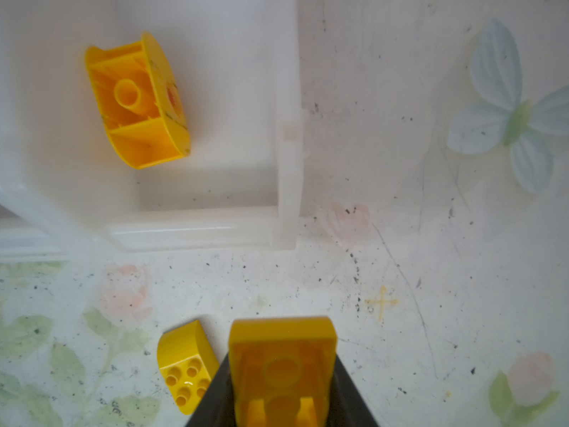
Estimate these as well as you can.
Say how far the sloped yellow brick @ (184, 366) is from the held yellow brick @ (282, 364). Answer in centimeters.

About 13.6 cm

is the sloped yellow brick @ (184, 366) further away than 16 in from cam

No

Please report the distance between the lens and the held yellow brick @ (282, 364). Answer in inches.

About 2.6 in

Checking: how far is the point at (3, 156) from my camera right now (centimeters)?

About 9.3 cm

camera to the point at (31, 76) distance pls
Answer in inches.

About 4.0 in

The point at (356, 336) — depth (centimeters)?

About 19.1 cm

